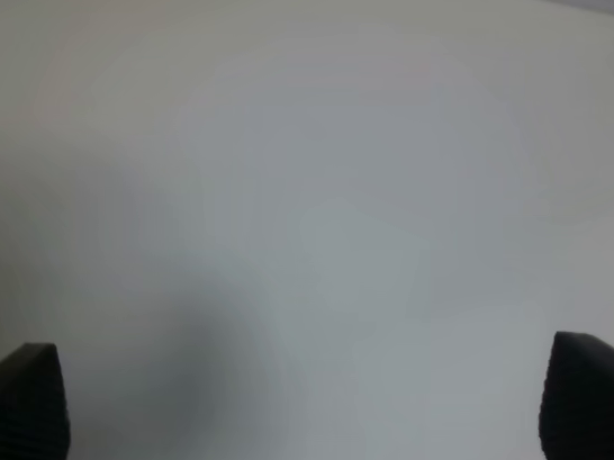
Pixel x=75, y=261 — depth?
a) 244 millimetres b) 139 millimetres
Answer: a
Pixel x=487, y=200 vs pixel x=218, y=313: how much deeper into the scene is the first?
a) 48 millimetres b) 27 millimetres
Answer: a
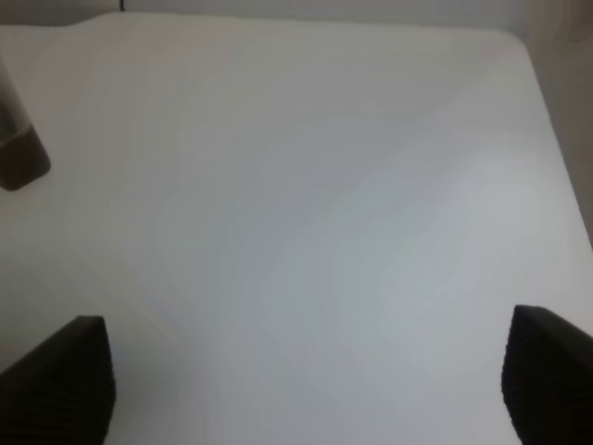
Pixel x=148, y=98 — depth?
a) 2225 millimetres b) 1015 millimetres c) 4877 millimetres d) 463 millimetres
Answer: d
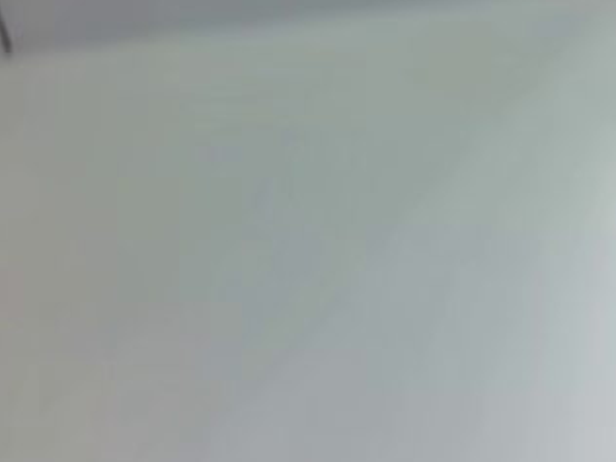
Pixel x=67, y=78 — depth?
a) 381 millimetres b) 675 millimetres
Answer: b
